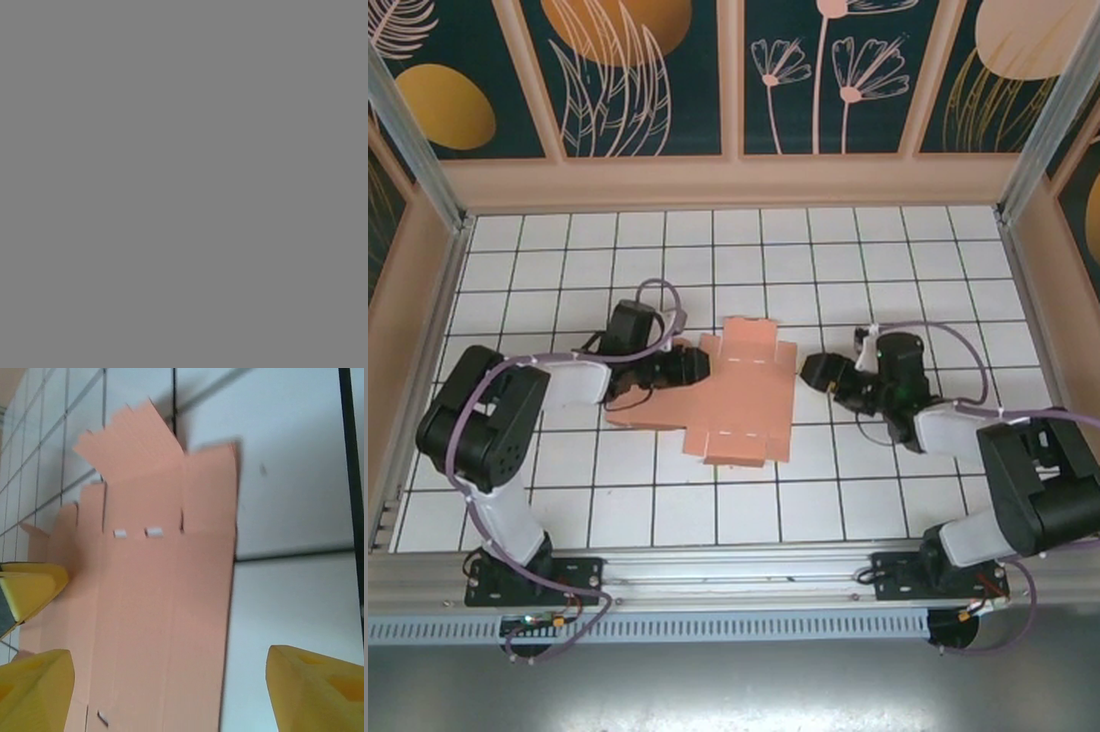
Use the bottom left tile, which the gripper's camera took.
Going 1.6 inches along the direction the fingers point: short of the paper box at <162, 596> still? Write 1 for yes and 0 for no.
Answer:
1
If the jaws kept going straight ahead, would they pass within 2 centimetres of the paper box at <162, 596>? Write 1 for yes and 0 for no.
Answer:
0
